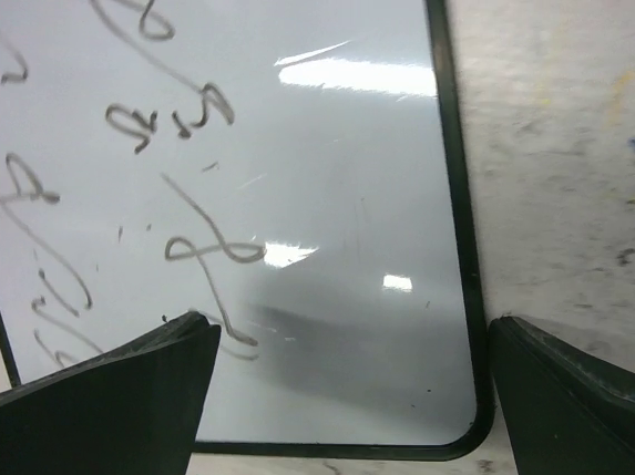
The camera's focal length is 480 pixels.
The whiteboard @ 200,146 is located 0.081 metres from the end effector's fingertips.
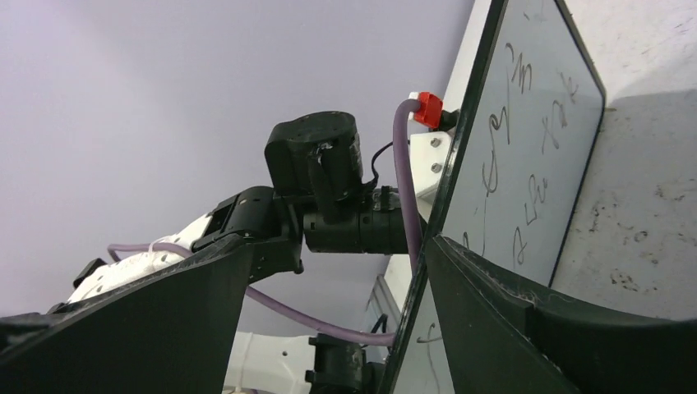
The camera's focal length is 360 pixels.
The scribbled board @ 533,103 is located 0.142 metres from the end effector's fingertips.
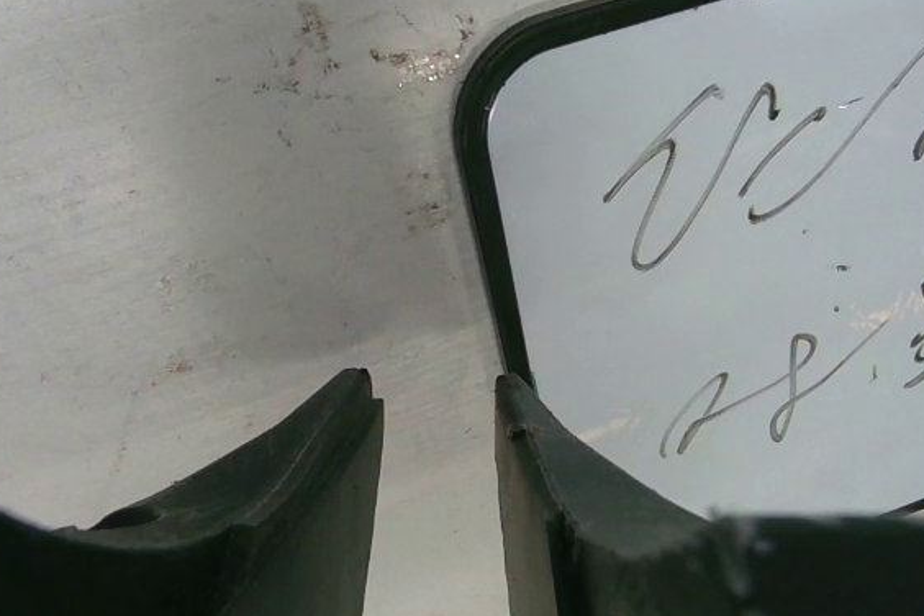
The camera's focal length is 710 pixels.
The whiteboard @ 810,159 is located 0.103 metres from the end effector's fingertips.
